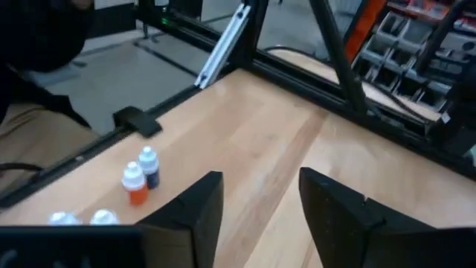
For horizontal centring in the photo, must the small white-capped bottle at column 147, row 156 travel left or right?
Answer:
Right
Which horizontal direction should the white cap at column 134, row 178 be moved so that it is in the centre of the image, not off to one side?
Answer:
Right
